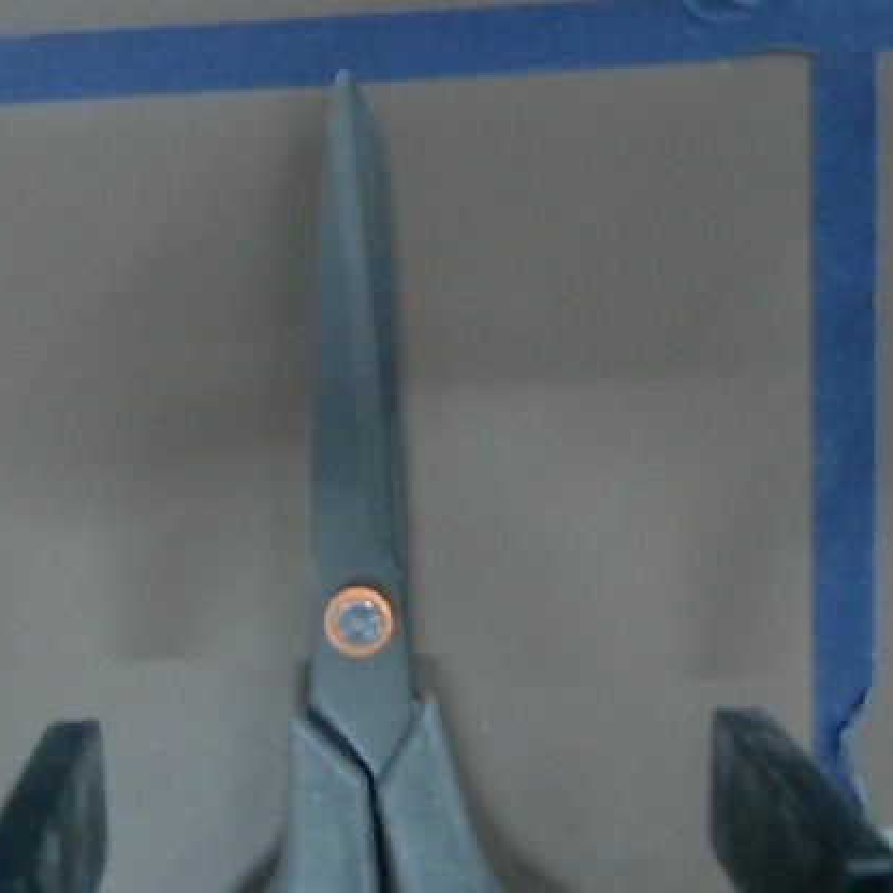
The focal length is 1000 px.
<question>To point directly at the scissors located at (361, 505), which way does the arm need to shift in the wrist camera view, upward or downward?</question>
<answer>up</answer>
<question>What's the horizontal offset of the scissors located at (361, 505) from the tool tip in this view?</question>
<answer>left 0.6 centimeters</answer>
